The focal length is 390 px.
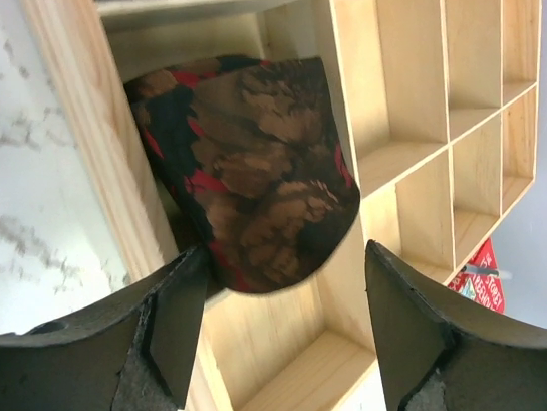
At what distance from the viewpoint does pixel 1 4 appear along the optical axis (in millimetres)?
138

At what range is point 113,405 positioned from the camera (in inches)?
2.83

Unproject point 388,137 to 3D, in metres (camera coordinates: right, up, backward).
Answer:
(0.089, 0.053, -0.299)

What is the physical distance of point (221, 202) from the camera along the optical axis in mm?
133

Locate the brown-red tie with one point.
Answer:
[254,162]

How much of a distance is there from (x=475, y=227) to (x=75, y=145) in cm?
34.3

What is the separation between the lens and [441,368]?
2.94 inches

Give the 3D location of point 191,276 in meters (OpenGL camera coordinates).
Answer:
(-0.026, -0.022, -0.125)

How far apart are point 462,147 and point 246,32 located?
26.6 centimetres

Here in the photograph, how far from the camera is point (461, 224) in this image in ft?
1.217

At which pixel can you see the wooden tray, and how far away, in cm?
(91, 112), 13.1 cm

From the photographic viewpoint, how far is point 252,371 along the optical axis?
0.240 meters

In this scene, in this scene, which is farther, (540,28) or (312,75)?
(540,28)

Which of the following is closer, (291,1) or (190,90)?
(190,90)

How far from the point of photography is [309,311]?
10.55 inches

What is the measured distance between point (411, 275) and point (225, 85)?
0.082 m

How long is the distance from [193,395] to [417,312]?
130 mm

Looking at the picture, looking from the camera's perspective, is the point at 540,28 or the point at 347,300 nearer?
the point at 347,300

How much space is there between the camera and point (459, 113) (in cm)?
34.0
